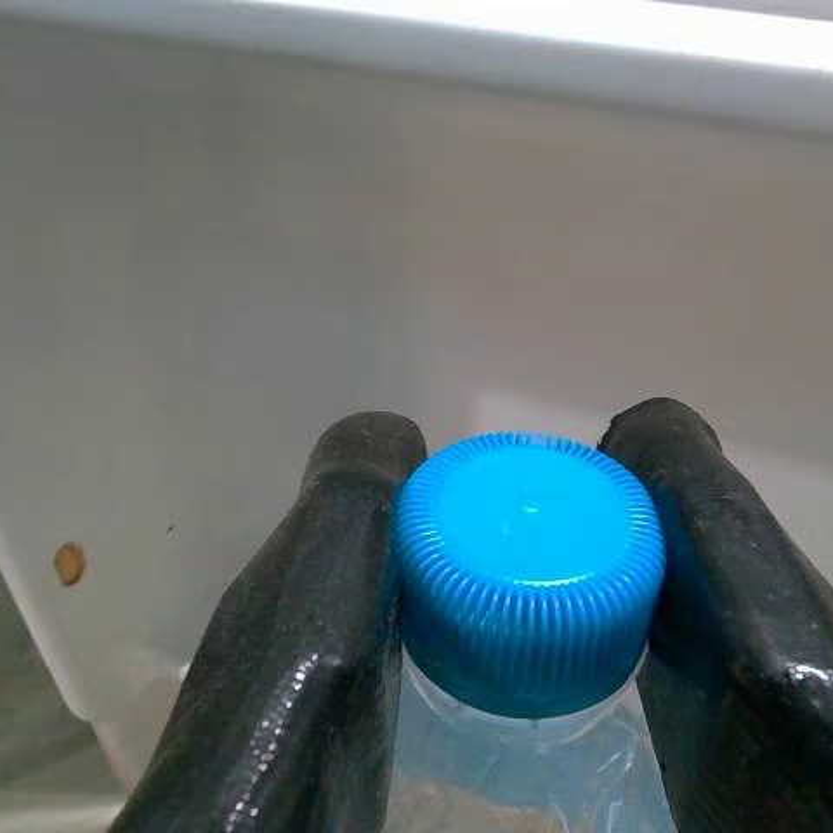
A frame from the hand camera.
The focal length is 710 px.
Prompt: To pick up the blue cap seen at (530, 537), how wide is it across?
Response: 2.6 cm.

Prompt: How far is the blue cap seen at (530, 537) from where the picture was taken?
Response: 7.1 cm.

